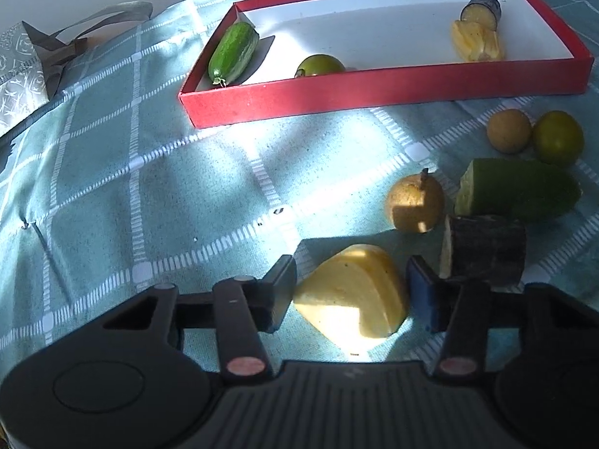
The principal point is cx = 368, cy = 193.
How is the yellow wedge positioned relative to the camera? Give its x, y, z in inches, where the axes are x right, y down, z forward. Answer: 0.1, 1.8, 5.2
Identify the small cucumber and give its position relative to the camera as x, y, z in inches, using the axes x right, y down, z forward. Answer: -3.9, -4.0, 11.1
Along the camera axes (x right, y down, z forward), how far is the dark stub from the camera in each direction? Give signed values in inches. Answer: 2.1, 1.3, 5.4
